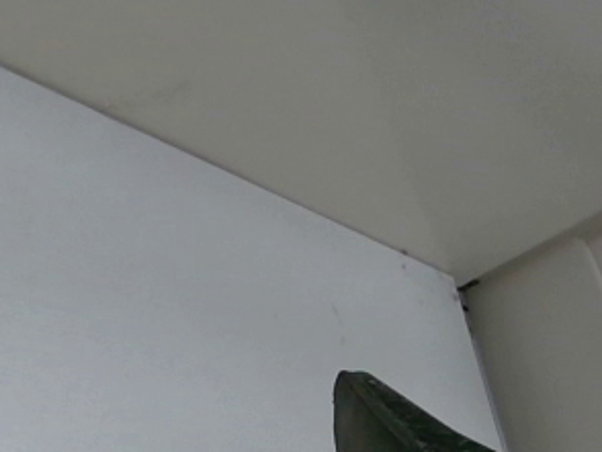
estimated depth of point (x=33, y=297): 20.4 in.
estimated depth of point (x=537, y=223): 38.5 in.
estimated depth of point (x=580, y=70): 30.2 in.
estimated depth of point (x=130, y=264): 23.9 in.
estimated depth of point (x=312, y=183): 32.3 in.
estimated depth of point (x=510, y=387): 39.8 in.
